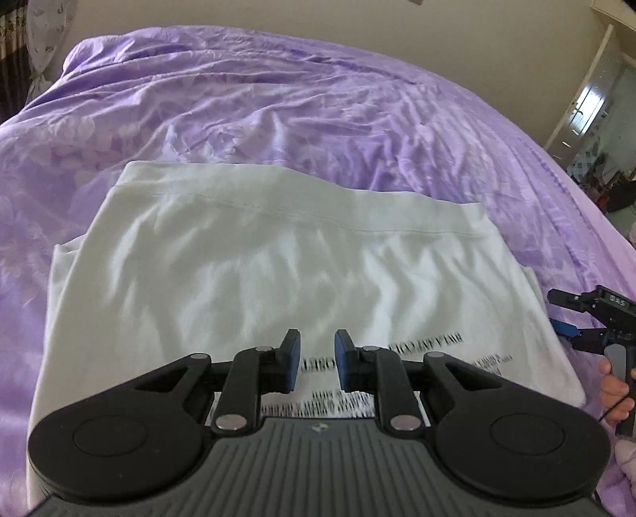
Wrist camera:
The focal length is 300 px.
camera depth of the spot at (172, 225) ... 0.23 m
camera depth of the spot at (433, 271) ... 0.28 m
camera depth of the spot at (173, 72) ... 0.39 m
